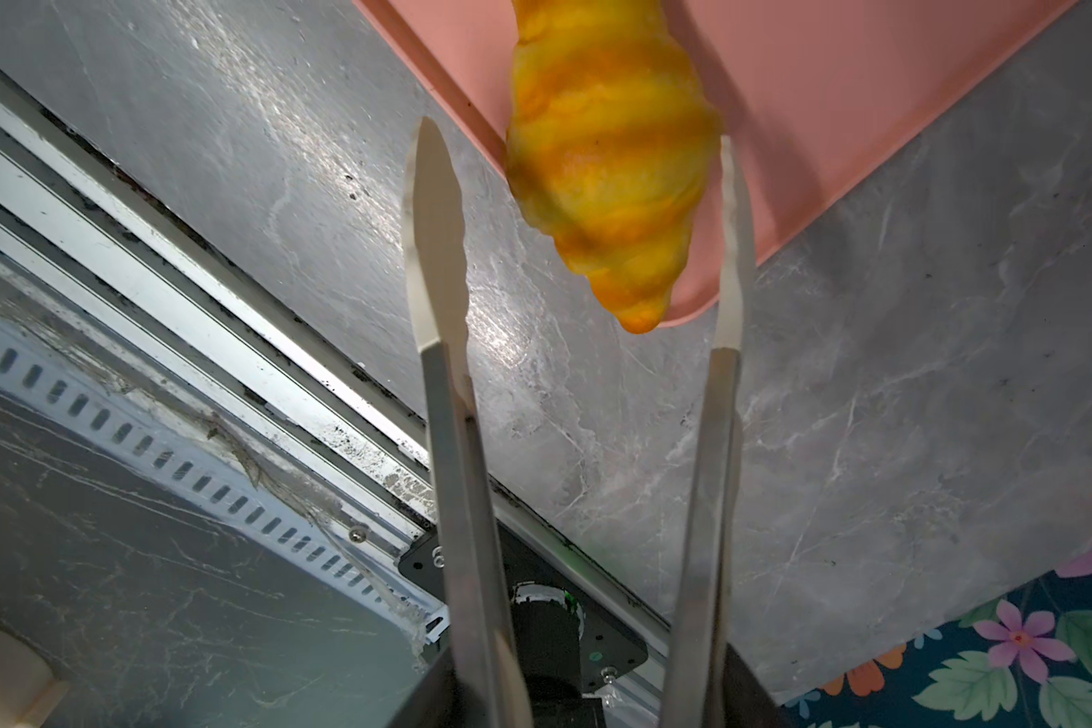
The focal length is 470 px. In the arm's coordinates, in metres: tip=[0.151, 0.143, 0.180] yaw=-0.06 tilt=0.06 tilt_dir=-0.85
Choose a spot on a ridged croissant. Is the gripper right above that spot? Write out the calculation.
Ridged croissant: at (616, 122)
Where the gripper would land: (566, 330)
Error right in the picture: about 0.017 m
Error up in the picture: about 0.090 m
Picture right, in the arm's axes = (cos(yaw), sin(yaw)) = (cos(-0.06), sin(-0.06)) = (0.998, -0.060)
Picture up, in the arm's axes = (-sin(yaw), cos(yaw)) = (0.060, 0.998)
Move = error right * picture right + error up * picture up = 0.017 * (0.998, -0.060) + 0.090 * (0.060, 0.998) = (0.022, 0.089) m
Goal = tip + move = (0.151, 0.143) + (0.022, 0.089) = (0.173, 0.232) m
Length of the move = sqrt(0.022^2 + 0.089^2) = 0.092 m
Lined up (within 0.02 m)? 0.092 >= 0.02, so no
